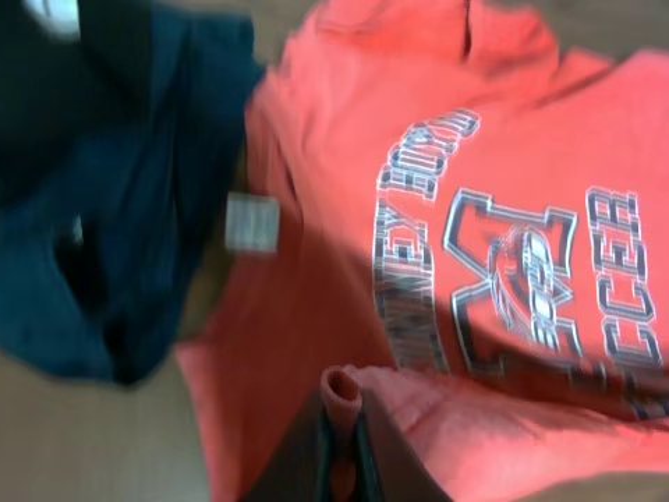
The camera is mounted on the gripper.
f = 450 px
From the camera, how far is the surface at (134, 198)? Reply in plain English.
That's 24 cm.

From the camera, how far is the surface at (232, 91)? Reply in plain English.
That's 30 cm.

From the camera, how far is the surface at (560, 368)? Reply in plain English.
That's 33 cm.

